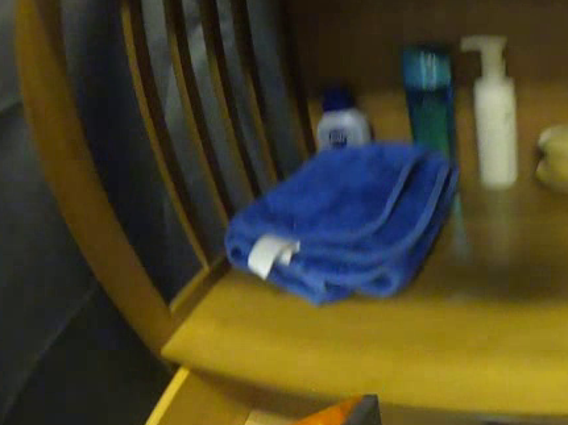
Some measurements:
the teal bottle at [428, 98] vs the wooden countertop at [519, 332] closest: the wooden countertop
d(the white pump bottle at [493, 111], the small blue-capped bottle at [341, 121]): 18 cm
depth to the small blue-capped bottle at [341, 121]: 51 cm
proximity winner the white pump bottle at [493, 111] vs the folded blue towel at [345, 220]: the folded blue towel
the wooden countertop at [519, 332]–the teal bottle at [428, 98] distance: 28 cm
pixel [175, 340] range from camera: 36 cm
